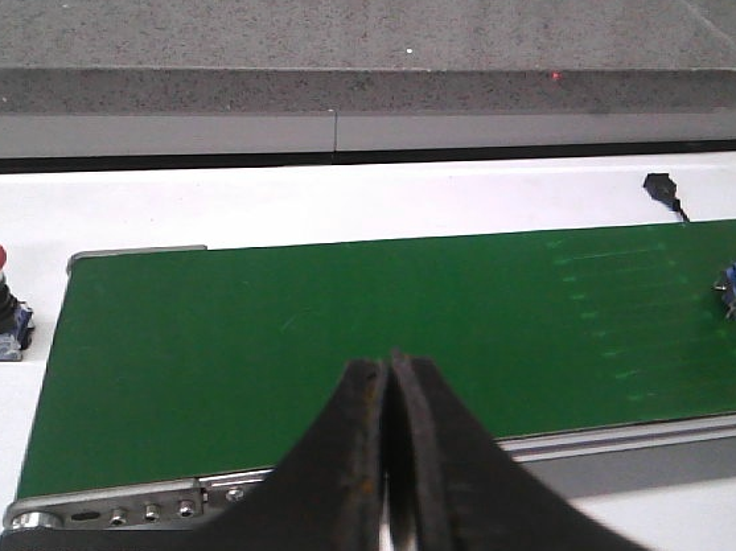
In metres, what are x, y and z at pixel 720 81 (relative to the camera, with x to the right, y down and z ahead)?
(0.316, -0.174, 0.572)

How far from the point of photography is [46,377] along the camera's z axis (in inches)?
13.08

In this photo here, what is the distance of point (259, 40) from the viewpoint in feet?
1.78

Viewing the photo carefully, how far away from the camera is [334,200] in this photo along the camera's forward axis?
1.812ft

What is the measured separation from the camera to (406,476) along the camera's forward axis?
0.10 m

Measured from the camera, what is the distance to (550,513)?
67 mm

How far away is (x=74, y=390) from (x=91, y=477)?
5.1 centimetres

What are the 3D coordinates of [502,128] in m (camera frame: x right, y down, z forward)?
(0.125, -0.136, 0.594)

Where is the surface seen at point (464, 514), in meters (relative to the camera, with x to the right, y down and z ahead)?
(0.010, 0.024, 0.066)

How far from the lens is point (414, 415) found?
0.311ft

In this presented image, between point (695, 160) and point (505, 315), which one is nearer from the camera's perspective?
point (505, 315)

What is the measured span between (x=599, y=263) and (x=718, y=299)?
7.2 cm

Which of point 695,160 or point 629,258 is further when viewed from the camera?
point 695,160

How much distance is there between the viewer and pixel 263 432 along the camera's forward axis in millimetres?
315

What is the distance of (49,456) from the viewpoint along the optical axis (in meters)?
0.30

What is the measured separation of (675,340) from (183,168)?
0.41 meters

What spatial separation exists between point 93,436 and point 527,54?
1.484 ft

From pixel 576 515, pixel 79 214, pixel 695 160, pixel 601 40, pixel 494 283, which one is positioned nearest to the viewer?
pixel 576 515

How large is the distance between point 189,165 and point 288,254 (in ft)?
0.71

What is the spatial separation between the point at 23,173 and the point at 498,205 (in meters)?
0.40

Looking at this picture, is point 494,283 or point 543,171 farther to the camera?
point 543,171

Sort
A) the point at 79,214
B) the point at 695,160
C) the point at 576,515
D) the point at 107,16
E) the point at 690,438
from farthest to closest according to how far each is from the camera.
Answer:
the point at 695,160 → the point at 107,16 → the point at 79,214 → the point at 690,438 → the point at 576,515

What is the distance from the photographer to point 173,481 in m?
0.29
